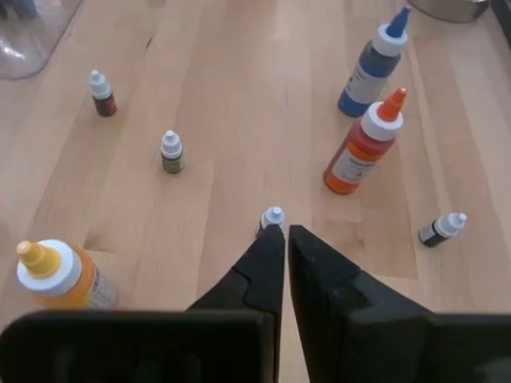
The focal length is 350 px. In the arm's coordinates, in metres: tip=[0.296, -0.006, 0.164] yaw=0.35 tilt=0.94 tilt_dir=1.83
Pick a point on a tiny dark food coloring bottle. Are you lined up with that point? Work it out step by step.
Tiny dark food coloring bottle: pixel (447, 225)
Going straight down, the gripper lands at: (230, 343)
Error right in the picture ≈ 0.174 m
Error up in the picture ≈ 0.088 m
Picture right, in the arm's axes = (cos(yaw), sin(yaw)) = (cos(0.35), sin(0.35)) = (0.939, 0.343)
Picture up, in the arm's axes = (-sin(yaw), cos(yaw)) = (-0.343, 0.939)
Move = error right × picture right + error up × picture up = 0.174 × (0.939, 0.343) + 0.088 × (-0.343, 0.939) = (0.133, 0.142) m
Goal = tip + move = (0.296, -0.006) + (0.133, 0.142) = (0.429, 0.136) m
Length of the move = √(0.133² + 0.142²) = 0.195 m
Lined up (within 0.02 m)? 0.195 ≥ 0.02, so no
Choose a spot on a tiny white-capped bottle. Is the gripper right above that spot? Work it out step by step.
Tiny white-capped bottle: pixel (170, 143)
Going straight down, the gripper lands at: (230, 343)
Error right in the picture ≈ -0.059 m
Error up in the picture ≈ 0.145 m
Picture right, in the arm's axes = (cos(yaw), sin(yaw)) = (cos(0.35), sin(0.35)) = (0.939, 0.343)
Picture up, in the arm's axes = (-sin(yaw), cos(yaw)) = (-0.343, 0.939)
Move = error right × picture right + error up × picture up = -0.059 × (0.939, 0.343) + 0.145 × (-0.343, 0.939) = (-0.105, 0.116) m
Goal = tip + move = (0.296, -0.006) + (-0.105, 0.116) = (0.191, 0.110) m
Length of the move = √((-0.105)² + 0.116²) = 0.156 m
Lined up (within 0.02 m)? 0.156 ≥ 0.02, so no
